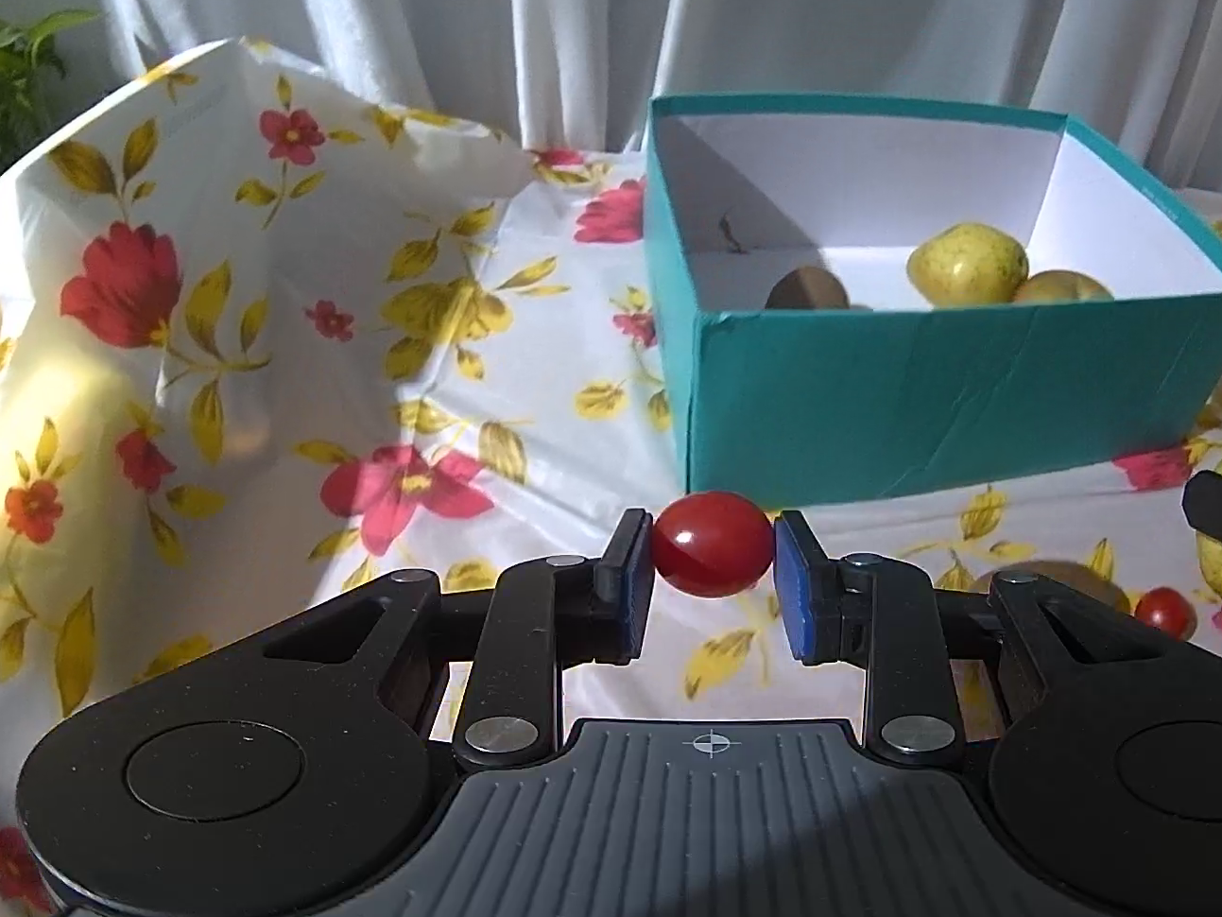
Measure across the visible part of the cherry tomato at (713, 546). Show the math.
Real span: about 2.2 cm
Opposite edges: (713, 492), (713, 598)
Span in pixels = 598 - 492 = 106 px
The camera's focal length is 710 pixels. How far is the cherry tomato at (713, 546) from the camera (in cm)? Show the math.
Distance from the camera = focal length * real span / span in pixels = 710 * 2.2 / 106 = 14.7 cm
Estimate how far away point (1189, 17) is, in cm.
48.0
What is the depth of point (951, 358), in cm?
25.1
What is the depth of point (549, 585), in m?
0.090
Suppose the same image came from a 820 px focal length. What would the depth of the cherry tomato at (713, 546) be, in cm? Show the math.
Distance from the camera = focal length * real span / span in pixels = 820 * 2.2 / 106 = 17.0 cm
